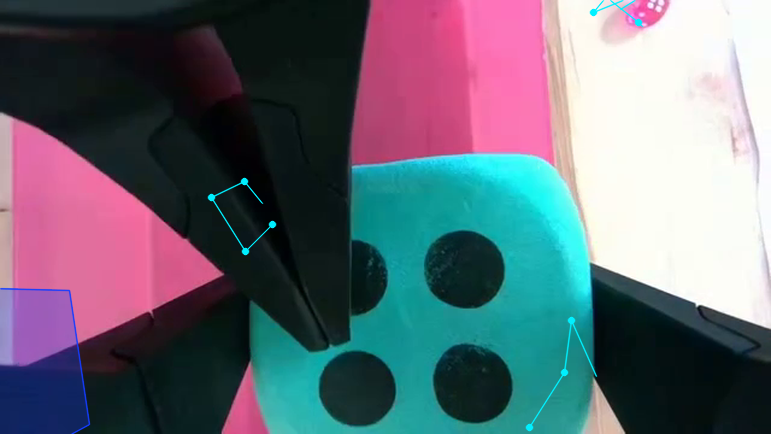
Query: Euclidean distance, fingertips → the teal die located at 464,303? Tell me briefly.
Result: About 2.6 centimeters straight-line.
